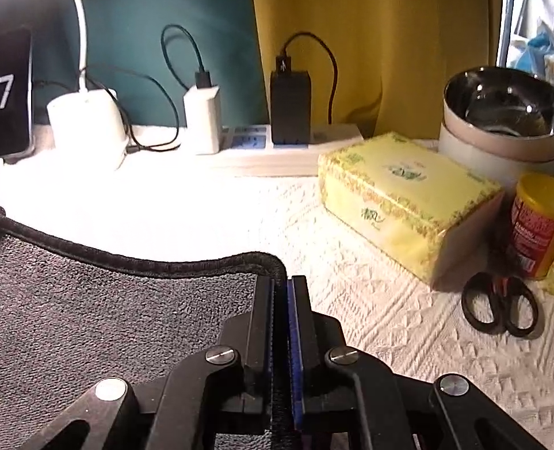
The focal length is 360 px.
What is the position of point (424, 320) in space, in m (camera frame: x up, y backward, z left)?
(-0.061, -0.203, -0.091)

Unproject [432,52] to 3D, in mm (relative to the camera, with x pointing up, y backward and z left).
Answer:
(169, -299, -157)

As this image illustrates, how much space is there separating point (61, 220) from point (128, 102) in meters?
0.183

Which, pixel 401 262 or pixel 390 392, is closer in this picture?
pixel 390 392

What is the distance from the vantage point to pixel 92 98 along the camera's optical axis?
0.348 m

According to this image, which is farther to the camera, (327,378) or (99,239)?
(99,239)

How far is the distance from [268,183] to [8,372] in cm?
26.8

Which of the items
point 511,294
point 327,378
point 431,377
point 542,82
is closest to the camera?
point 327,378

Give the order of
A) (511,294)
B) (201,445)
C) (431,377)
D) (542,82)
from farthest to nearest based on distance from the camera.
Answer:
1. (542,82)
2. (511,294)
3. (431,377)
4. (201,445)

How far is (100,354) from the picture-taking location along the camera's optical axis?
14.5 centimetres

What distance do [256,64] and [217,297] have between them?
1.003 feet

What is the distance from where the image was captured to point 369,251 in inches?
10.10

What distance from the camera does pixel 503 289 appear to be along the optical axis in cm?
21.1

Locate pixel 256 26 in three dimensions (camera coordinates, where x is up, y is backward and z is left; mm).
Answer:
(217, -346, 23)

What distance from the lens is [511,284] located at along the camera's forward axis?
8.37 inches

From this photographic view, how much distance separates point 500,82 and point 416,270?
0.674 ft

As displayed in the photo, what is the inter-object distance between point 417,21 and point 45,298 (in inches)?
14.62

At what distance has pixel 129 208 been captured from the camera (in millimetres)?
302

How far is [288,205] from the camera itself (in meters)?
0.305

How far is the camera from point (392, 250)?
24.1 centimetres

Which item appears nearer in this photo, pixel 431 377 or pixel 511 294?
pixel 431 377

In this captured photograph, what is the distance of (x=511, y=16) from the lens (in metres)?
1.505

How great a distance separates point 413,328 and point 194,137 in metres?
0.253
